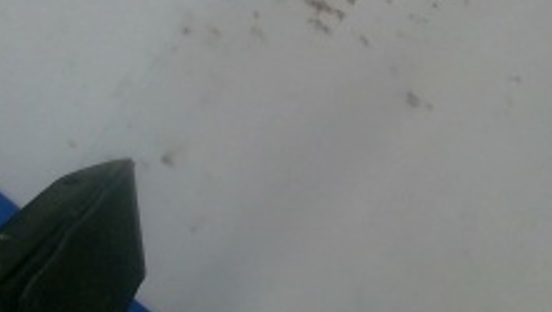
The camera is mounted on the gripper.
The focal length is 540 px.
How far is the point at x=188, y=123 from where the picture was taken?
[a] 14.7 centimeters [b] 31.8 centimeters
b
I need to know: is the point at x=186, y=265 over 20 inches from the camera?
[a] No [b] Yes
a
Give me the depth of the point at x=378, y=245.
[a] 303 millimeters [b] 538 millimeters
a
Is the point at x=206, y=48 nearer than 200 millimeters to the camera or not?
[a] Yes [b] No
b
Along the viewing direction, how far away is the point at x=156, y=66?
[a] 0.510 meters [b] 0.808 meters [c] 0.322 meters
c
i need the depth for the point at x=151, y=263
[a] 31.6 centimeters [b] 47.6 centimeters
a
